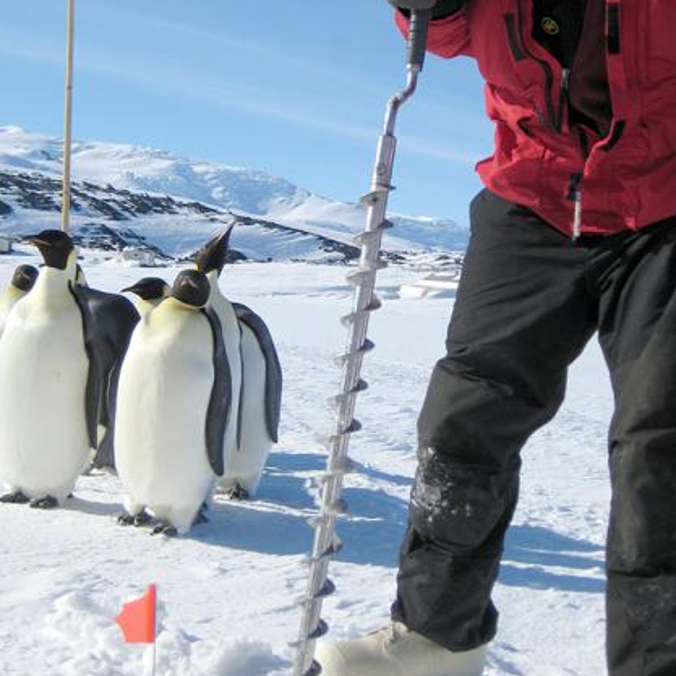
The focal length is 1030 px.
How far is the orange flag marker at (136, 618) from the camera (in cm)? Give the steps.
Edge pixels: (150, 584), (150, 645)
True size across the line of sight ≈ 9.9 cm
Apparent size = 645 - 584 = 61 px
Distance = focal length × true size / apparent size = 1030 × 9.9 / 61 = 167.2 cm
